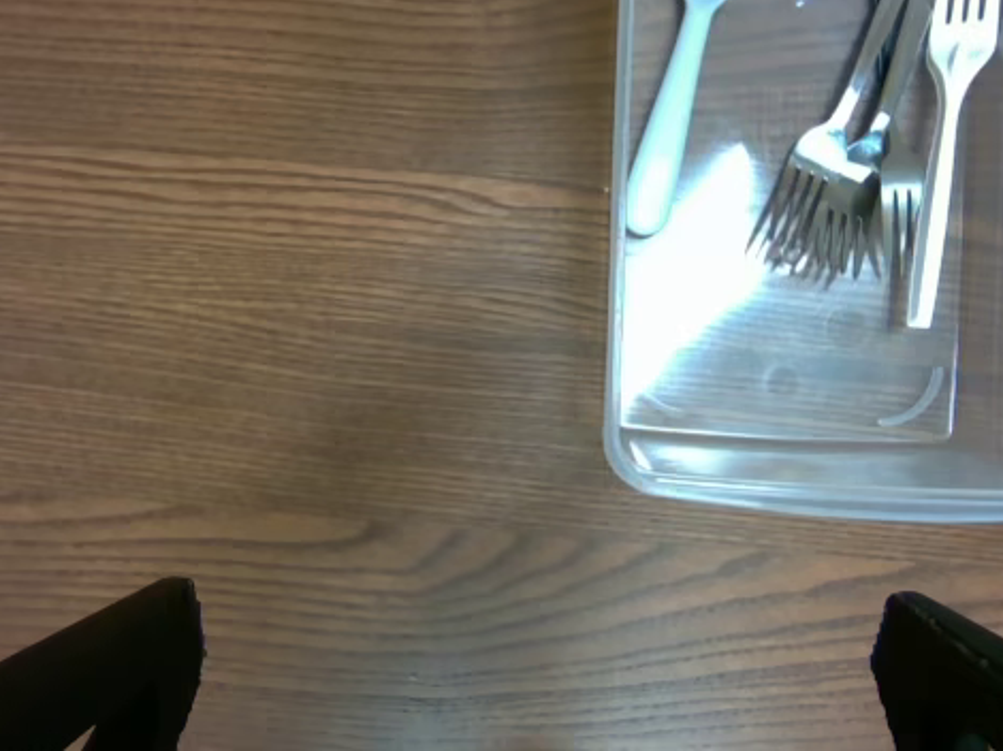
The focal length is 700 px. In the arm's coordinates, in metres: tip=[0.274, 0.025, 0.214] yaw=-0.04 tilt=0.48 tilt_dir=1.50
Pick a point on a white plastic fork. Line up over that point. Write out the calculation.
White plastic fork: pixel (963, 33)
Where the gripper would land: (534, 453)
Error right in the image ≈ 0.192 m
Error up in the image ≈ 0.192 m
Image right, in the arm's axes = (cos(yaw), sin(yaw)) = (cos(-0.04), sin(-0.04)) = (0.999, -0.040)
Image up, in the arm's axes = (-sin(yaw), cos(yaw)) = (0.040, 0.999)
Move = error right · image right + error up · image up = 0.192 · (0.999, -0.040) + 0.192 · (0.040, 0.999) = (0.199, 0.184) m
Target = tip + move = (0.274, 0.025) + (0.199, 0.184) = (0.473, 0.209) m
Distance to move = √(0.199² + 0.184²) = 0.271 m
Already lined up (within 0.02 m)? 0.271 ≥ 0.02, so no
